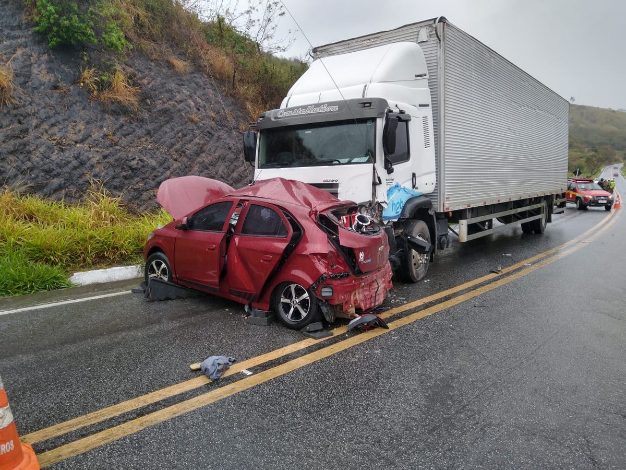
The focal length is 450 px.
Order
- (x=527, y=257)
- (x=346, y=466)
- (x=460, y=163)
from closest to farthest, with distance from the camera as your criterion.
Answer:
(x=346, y=466), (x=460, y=163), (x=527, y=257)

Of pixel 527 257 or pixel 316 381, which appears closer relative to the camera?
pixel 316 381

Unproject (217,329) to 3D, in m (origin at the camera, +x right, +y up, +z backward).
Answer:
(-1.05, -1.03, -4.93)

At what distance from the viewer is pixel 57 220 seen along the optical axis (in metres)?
8.24

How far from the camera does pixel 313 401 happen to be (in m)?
3.38

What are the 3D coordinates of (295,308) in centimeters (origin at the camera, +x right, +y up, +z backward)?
(-19, -80, -486)

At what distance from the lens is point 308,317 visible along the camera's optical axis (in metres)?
4.72

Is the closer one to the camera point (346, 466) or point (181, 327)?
point (346, 466)

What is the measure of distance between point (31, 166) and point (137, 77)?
4.04 m

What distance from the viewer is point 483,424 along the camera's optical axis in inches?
121

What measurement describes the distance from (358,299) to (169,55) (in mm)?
11053

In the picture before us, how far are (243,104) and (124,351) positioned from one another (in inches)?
446

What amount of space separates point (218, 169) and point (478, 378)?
9.66 metres

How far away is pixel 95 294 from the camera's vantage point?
6488 millimetres

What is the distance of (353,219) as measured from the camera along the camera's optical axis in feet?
17.7

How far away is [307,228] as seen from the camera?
482 centimetres

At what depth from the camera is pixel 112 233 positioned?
8133mm

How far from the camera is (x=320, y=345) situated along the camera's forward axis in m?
4.44

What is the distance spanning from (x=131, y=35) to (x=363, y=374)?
12.2 meters

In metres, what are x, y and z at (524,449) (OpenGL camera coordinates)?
(1.32, -1.34, -2.81)

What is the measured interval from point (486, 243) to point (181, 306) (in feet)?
27.5

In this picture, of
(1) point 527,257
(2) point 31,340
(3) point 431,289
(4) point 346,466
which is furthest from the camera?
(1) point 527,257

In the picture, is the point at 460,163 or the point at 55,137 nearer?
the point at 460,163
